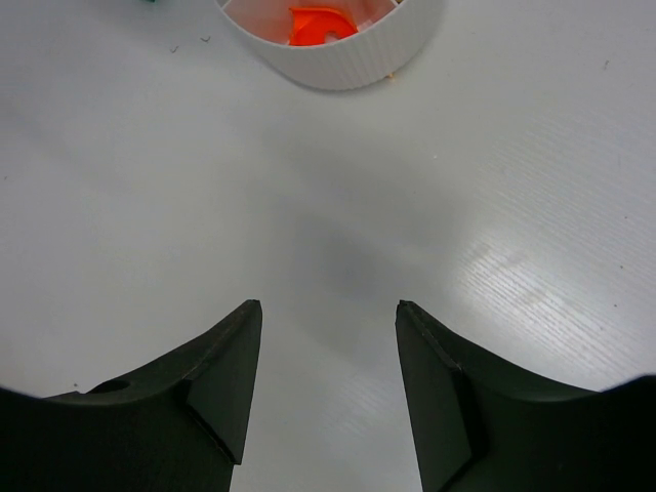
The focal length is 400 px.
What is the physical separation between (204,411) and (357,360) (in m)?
0.241

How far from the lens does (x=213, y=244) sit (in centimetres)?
34.2

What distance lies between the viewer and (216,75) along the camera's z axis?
338 millimetres

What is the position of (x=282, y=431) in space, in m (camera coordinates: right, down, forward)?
(-0.044, 0.148, 0.330)

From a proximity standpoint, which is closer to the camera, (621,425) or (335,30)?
(621,425)

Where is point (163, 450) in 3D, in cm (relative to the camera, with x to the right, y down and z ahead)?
(-2.7, 3.2, 6.3)

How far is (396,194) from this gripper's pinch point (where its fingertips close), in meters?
0.175

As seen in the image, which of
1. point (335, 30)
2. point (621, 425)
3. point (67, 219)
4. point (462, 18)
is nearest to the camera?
point (621, 425)

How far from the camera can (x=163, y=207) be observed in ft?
1.160

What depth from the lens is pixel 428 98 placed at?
296 millimetres

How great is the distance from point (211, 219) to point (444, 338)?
27.8 cm

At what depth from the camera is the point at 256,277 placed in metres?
0.333

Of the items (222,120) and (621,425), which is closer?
(621,425)

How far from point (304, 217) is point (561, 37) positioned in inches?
8.71

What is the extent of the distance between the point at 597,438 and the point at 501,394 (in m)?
0.022

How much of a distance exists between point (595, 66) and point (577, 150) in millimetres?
57

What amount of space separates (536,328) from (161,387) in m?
0.273

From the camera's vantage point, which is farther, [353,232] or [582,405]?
[353,232]

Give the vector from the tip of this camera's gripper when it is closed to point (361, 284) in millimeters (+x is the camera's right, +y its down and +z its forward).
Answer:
(22, 4, 163)

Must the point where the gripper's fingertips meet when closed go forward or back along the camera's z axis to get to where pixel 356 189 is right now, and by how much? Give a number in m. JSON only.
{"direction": "forward", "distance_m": 0.162}

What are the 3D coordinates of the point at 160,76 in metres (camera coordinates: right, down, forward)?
(-0.154, -0.154, 0.352)

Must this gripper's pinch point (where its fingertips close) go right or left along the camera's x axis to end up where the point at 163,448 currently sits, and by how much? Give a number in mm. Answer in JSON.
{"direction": "left", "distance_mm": 24}

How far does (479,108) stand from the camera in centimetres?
28.8

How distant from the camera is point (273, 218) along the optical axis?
328mm

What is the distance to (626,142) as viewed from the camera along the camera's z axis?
0.871 ft

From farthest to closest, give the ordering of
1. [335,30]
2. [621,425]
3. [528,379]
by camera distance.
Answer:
[335,30], [528,379], [621,425]

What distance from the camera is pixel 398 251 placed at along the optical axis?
30.4cm
